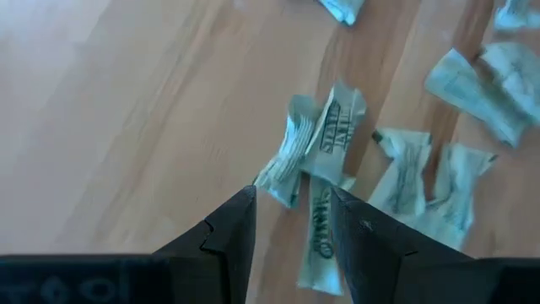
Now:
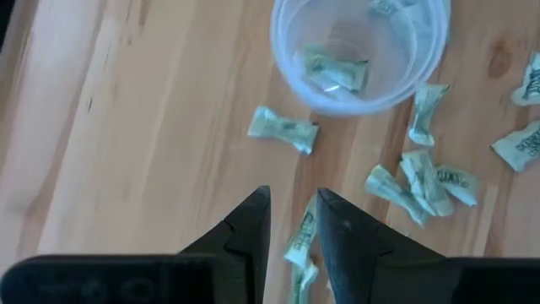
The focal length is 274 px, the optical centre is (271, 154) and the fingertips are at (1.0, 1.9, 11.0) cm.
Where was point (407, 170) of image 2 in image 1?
[495, 60]
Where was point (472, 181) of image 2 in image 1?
out of view
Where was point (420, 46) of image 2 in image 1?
out of view
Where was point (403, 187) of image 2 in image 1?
[487, 86]
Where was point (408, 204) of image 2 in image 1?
[493, 111]
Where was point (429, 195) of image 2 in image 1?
[534, 92]
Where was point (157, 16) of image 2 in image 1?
out of view
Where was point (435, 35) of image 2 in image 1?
out of view
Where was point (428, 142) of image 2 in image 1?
[528, 23]
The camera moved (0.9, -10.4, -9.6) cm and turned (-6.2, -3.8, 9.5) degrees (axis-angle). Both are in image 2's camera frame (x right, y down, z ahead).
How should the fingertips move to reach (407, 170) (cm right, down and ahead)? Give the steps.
In image 1: (495, 60)
Lens distortion: small
Corrected for the turn = (495, 60) rotated by (6.2, 3.8, -9.5) degrees = (517, -24)
Shift in y = -24 - 170 = -194 px
Pixels from centre = -24 - 154 = -178 px
Depth = (focal length × move down - pixels from centre × move ahead) / shift = (274 × (-10.4) - (-178) × (-9.6)) / (-194) = (-2849.6 - 1708.8) / (-194) = -4558.4 / (-194) = 23.5 cm
Right of the camera = (x - centre x) × depth / focal length = (407 - 271) × 23.5 / 274 = 11.7 cm
Down from the camera = (y - centre y) × depth / focal length = (170 - 154) × 23.5 / 274 = 1.4 cm
Offset = (right, down, depth) - fingertips = (11.7, 1.4, 23.5) - (1.0, 1.9, 11.0) = (10.7, -0.5, 12.5) cm
Would closing now pinch that exact spot? no
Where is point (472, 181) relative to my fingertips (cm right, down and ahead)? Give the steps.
In image 1: out of view, so can't triangulate
Depth ≈ 23.4 cm
Right of the camera = (x - centre x) × depth / focal length = (472 - 271) × 23.4 / 274 = 17.2 cm
Down from the camera = (y - centre y) × depth / focal length = (181 - 154) × 23.4 / 274 = 2.3 cm
Offset = (right, down, depth) - fingertips = (17.2, 2.3, 23.4) - (1.0, 1.9, 11.0) = (16.2, 0.4, 12.4) cm
Would closing now pinch that exact spot? no
